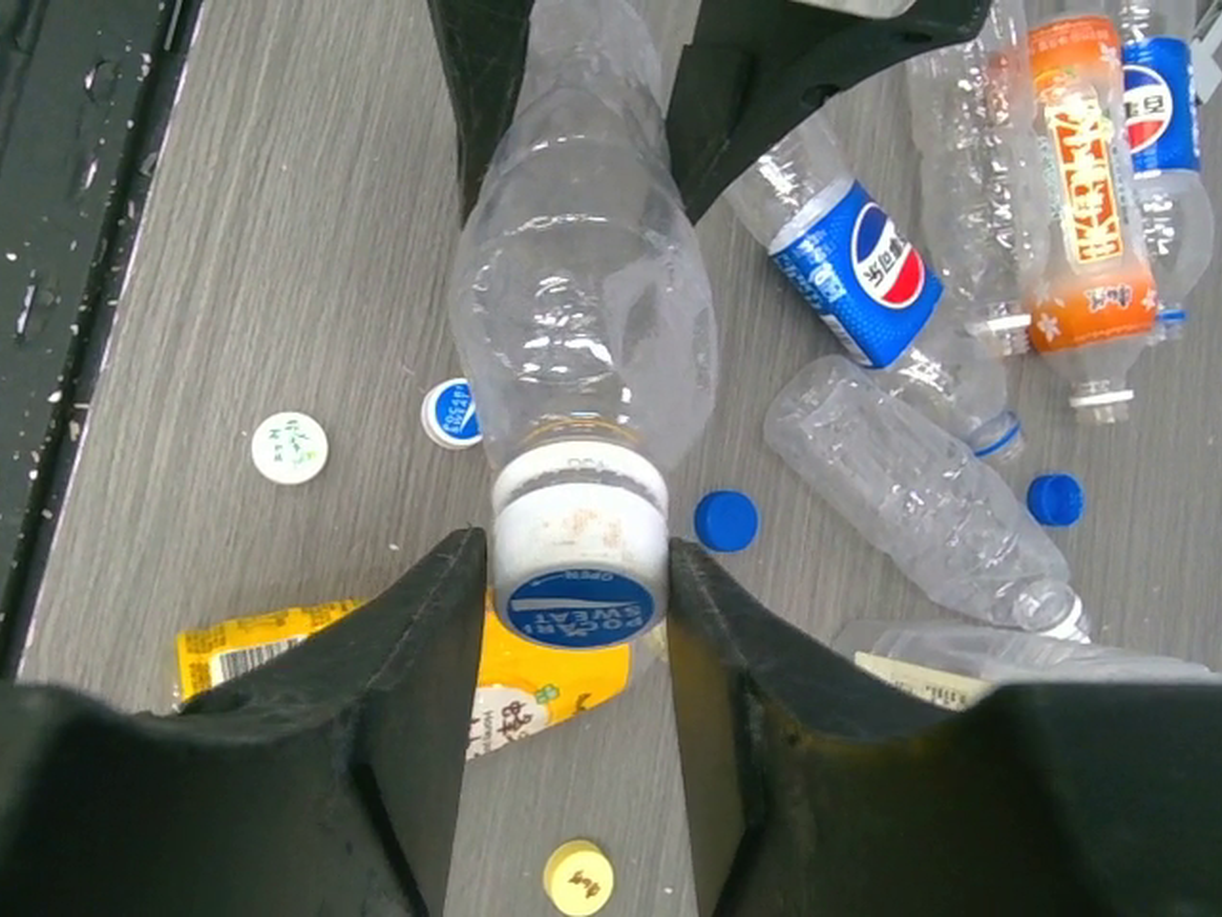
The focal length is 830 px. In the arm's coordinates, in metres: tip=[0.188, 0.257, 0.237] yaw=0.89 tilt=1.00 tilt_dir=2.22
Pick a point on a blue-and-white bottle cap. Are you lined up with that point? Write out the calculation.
Blue-and-white bottle cap: at (449, 419)
Where the gripper would land, going straight down: (569, 554)
Gap right in the image ≈ 0.020 m (as if seen from straight overhead; perspective puts the point's pixel left of the landing spot)
Gap up in the image ≈ 0.050 m
Image right, in the arm's axes = (cos(yaw), sin(yaw)) = (cos(0.89), sin(0.89)) = (0.629, 0.777)
Image up, in the arm's axes = (-sin(yaw), cos(yaw)) = (-0.777, 0.629)
Move = gap right × image right + gap up × image up = 0.020 × (0.629, 0.777) + 0.050 × (-0.777, 0.629) = (-0.026, 0.047) m
New position = tip + move = (0.188, 0.257) + (-0.026, 0.047) = (0.162, 0.304) m
Distance to move = √((-0.026)² + 0.047²) = 0.054 m
Lined up (within 0.02 m)? 0.054 ≥ 0.02, so no
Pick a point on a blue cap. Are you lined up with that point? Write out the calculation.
Blue cap: at (726, 511)
Where the gripper would land, going straight down: (569, 554)
Gap right in the image ≈ 0.157 m
Gap up in the image ≈ 0.013 m
Image right, in the arm's axes = (cos(yaw), sin(yaw)) = (cos(0.89), sin(0.89)) = (0.629, 0.777)
Image up, in the arm's axes = (-sin(yaw), cos(yaw)) = (-0.777, 0.629)
Move = gap right × image right + gap up × image up = 0.157 × (0.629, 0.777) + 0.013 × (-0.777, 0.629) = (0.089, 0.130) m
New position = tip + move = (0.188, 0.257) + (0.089, 0.130) = (0.277, 0.387) m
Distance to move = √(0.089² + 0.130²) = 0.158 m
Lined up (within 0.02 m)? 0.158 ≥ 0.02, so no
